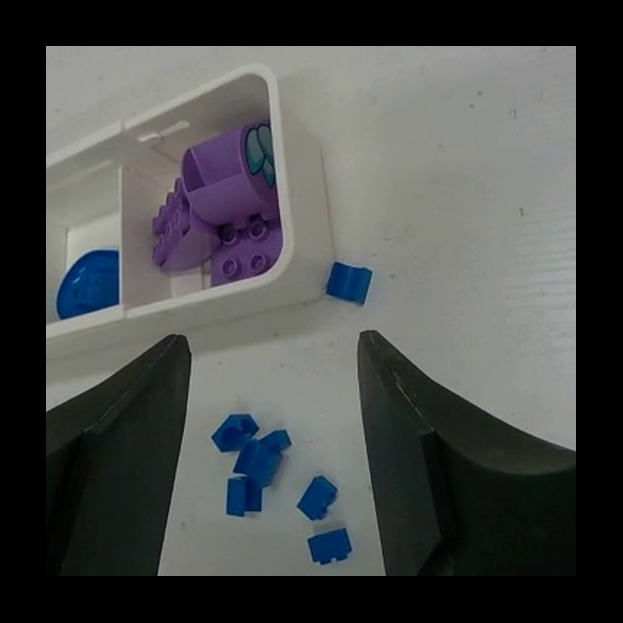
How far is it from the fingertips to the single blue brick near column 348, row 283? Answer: About 113 mm
